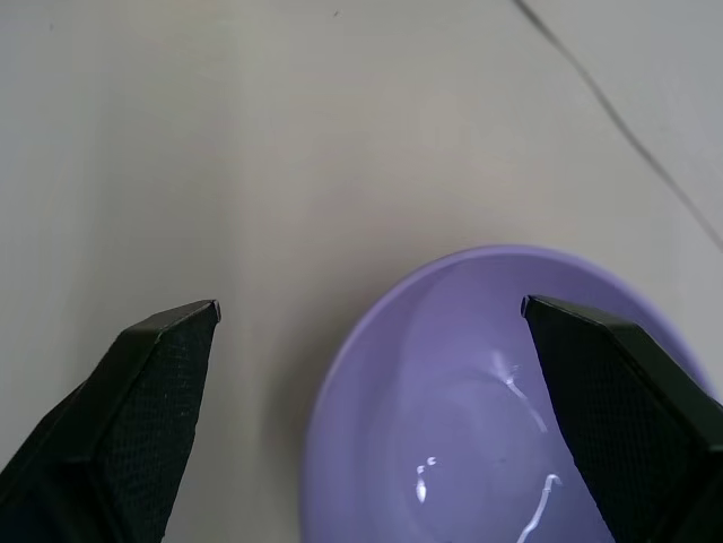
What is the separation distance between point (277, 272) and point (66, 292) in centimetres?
7.5

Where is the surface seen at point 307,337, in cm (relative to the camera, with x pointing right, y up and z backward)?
(-1.8, -2.5, -16.7)

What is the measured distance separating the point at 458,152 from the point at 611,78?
0.099 m

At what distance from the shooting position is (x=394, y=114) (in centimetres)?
19.7

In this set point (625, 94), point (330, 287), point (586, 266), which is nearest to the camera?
point (586, 266)

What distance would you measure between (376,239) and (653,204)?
5.46 inches

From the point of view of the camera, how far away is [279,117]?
18.7 centimetres

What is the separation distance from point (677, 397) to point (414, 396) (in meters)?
0.108

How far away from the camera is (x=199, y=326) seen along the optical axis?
0.090m

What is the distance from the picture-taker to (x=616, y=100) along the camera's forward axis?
0.221 meters

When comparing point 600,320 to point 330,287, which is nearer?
point 600,320

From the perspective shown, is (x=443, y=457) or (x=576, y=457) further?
(x=443, y=457)

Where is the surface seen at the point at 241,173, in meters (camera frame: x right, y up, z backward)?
(-0.046, 0.039, -0.179)

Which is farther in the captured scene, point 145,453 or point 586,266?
point 586,266

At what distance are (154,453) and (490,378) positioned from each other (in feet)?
0.429

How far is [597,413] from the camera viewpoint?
0.242 ft

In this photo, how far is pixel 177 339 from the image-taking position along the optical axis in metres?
0.079

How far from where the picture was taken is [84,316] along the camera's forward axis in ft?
0.515

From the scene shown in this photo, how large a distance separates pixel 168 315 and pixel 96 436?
3.3cm

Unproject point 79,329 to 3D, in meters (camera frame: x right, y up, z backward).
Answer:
(-0.097, -0.021, -0.156)

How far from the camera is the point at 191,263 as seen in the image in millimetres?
167

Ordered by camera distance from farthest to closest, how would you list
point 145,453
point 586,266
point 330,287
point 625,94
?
point 625,94, point 330,287, point 586,266, point 145,453

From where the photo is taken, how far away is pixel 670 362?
0.067 metres
